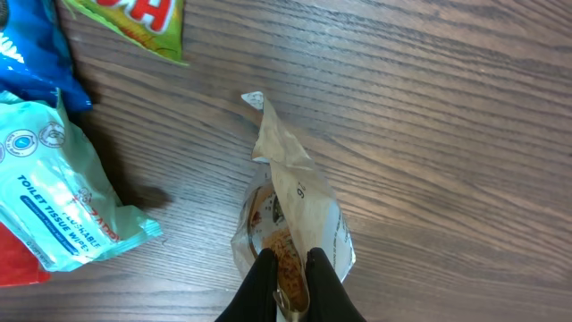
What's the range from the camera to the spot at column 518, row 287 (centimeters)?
30.5 centimeters
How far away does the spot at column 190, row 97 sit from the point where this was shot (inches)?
7.6 inches
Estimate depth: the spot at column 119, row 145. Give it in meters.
0.201 meters
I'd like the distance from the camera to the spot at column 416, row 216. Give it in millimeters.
253 millimeters
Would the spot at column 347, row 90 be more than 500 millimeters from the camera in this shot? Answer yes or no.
no
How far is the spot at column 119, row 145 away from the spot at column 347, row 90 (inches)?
6.4 inches
